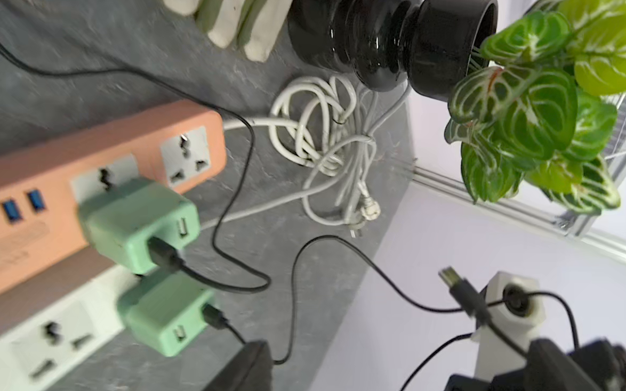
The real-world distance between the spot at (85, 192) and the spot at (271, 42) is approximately 171 mm.
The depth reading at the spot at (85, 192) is 228 mm.
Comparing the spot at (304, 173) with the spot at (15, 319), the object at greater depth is the spot at (304, 173).
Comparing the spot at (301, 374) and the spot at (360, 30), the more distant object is the spot at (301, 374).
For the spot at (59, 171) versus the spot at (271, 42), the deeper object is the spot at (271, 42).
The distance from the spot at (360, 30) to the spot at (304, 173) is 195 mm.
